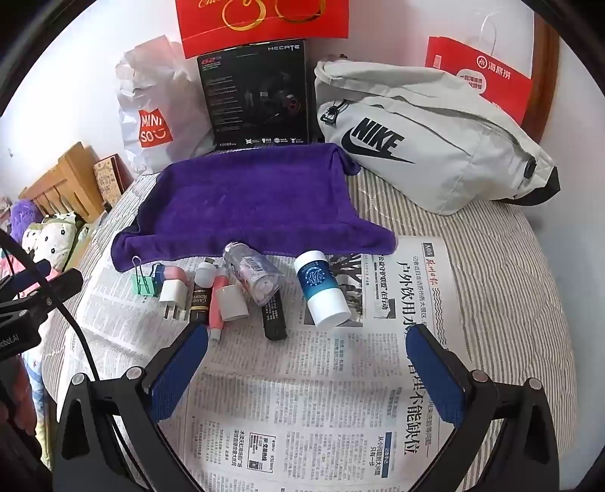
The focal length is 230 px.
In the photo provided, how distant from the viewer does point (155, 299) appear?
9.91 inches

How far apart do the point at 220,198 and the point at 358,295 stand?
0.863ft

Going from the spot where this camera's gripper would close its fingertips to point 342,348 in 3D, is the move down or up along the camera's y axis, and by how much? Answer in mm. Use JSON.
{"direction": "down", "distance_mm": 51}

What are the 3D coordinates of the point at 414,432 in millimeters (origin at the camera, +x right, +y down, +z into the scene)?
(98, 160, 151)

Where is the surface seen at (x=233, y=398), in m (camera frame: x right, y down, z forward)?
(-0.066, 0.126, 0.173)

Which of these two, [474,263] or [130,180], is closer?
[474,263]

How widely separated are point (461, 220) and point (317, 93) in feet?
1.107

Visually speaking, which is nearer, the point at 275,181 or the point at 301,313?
the point at 301,313

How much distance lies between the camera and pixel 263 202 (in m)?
0.339

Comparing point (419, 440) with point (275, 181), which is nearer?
point (419, 440)

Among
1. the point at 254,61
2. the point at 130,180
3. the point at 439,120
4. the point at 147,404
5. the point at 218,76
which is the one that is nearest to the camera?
the point at 147,404

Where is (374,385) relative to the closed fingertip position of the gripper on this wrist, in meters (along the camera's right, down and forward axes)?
(0.058, 0.076, 0.047)

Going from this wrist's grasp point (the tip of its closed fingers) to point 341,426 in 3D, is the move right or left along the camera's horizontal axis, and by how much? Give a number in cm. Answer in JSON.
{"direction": "right", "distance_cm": 2.8}

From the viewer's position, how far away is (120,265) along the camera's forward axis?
27.1 cm

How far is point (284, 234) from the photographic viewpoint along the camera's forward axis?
0.260 metres

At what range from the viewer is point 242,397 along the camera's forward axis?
17.4 cm

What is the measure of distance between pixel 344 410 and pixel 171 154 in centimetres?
53.6

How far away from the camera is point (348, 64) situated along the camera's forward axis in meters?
0.285

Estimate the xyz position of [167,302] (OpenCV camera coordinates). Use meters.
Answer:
(-0.158, 0.051, 0.226)

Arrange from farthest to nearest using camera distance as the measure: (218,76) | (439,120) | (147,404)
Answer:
(218,76)
(439,120)
(147,404)

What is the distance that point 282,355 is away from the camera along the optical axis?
20.9cm

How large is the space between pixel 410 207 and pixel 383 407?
11.01 inches

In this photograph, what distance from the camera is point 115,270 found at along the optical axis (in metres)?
0.279

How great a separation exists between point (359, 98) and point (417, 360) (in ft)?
1.330

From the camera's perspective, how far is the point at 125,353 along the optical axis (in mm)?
190

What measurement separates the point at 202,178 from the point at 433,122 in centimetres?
40.2

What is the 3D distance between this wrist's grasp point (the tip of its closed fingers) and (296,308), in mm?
114
